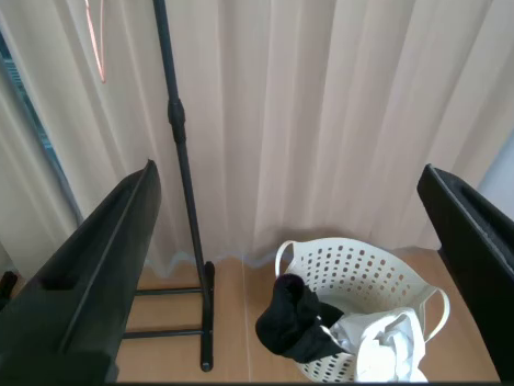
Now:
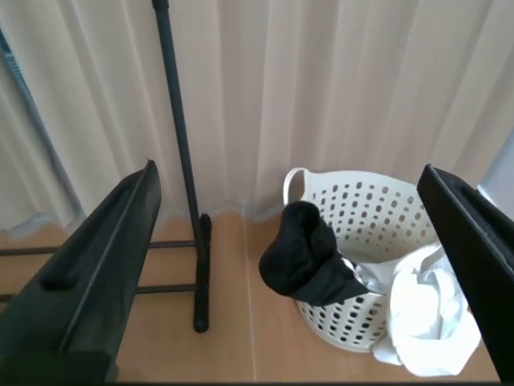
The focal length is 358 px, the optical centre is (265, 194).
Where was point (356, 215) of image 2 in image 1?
[339, 270]
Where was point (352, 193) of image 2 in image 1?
[334, 254]
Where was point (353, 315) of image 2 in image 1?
[331, 365]
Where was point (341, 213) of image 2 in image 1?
[325, 268]
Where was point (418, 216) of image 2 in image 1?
[389, 275]
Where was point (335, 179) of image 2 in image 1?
[320, 244]
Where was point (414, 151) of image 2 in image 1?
[390, 210]
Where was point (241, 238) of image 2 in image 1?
[240, 283]
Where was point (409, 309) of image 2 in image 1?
[372, 368]
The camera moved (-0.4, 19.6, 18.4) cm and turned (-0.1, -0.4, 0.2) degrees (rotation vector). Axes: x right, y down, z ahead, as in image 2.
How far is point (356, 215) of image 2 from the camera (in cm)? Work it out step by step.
Match in image 1: (339, 270)
Lens distortion: small
Without the rotation = (339, 270) rotated by (0.1, 0.4, -0.2) degrees = (342, 269)
Parallax in y = 269 - 215 = 54 px
Pixels from centre = 269 - 194 = 75 px
Depth = (focal length × move down - pixels from centre × move ahead) / parallax = (358 × 19.6 - 75 × 18.4) / 54 = (7016.8 - 1380) / 54 = 5636.8 / 54 = 104.4 cm
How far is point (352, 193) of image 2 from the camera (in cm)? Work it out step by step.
Match in image 1: (334, 254)
Lens distortion: small
Without the rotation = (334, 254) rotated by (0.1, 0.4, -0.2) degrees = (337, 253)
Parallax in y = 253 - 193 = 60 px
Pixels from centre = 253 - 194 = 59 px
Depth = (focal length × move down - pixels from centre × move ahead) / parallax = (358 × 19.6 - 59 × 18.4) / 60 = (7016.8 - 1085.6) / 60 = 5931.2 / 60 = 98.9 cm
